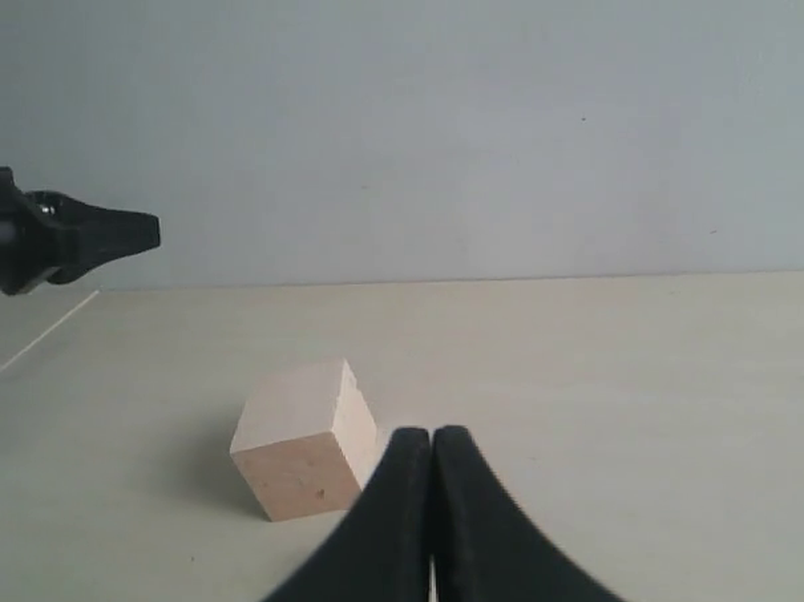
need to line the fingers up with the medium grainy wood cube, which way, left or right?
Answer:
left
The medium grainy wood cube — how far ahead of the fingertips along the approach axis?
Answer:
approx. 0.291 m
